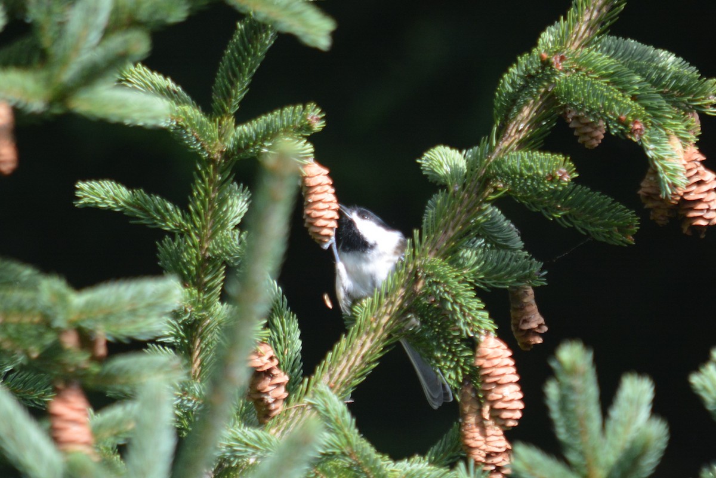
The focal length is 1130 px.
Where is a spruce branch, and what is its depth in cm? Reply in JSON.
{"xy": [132, 204], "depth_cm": 61.2}
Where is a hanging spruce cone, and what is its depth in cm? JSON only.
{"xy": [499, 382], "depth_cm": 60.2}
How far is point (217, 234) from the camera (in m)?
0.613
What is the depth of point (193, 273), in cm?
61.1
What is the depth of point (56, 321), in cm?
47.0
